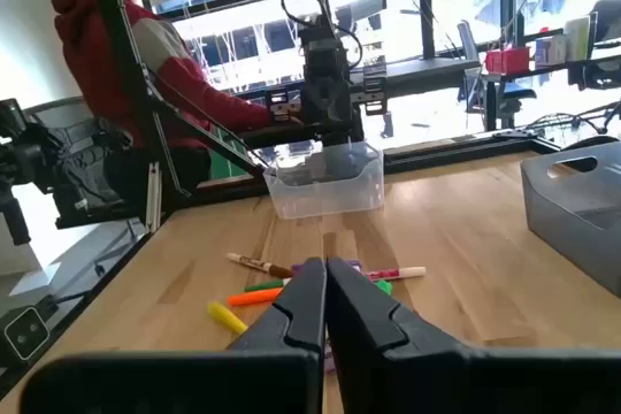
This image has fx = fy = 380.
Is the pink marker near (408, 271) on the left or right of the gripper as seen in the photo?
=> Right!
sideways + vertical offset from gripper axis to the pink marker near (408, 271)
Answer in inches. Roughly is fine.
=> The gripper should go 5 in right and 6 in down.
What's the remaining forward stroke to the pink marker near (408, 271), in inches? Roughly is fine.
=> The pink marker near (408, 271): 11 in.
